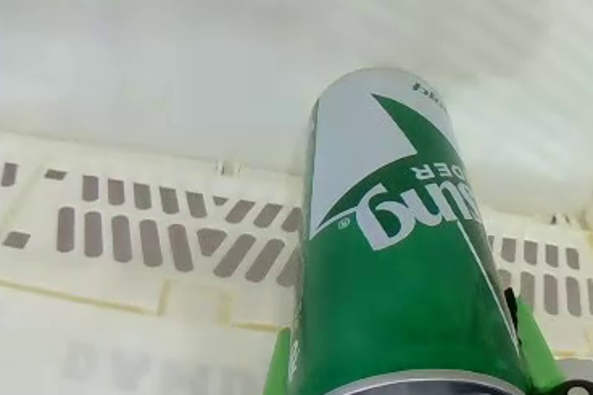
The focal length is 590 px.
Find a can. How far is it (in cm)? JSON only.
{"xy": [408, 384], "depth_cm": 11.0}
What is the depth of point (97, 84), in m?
0.230
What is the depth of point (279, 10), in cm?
22.0
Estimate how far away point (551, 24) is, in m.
0.229
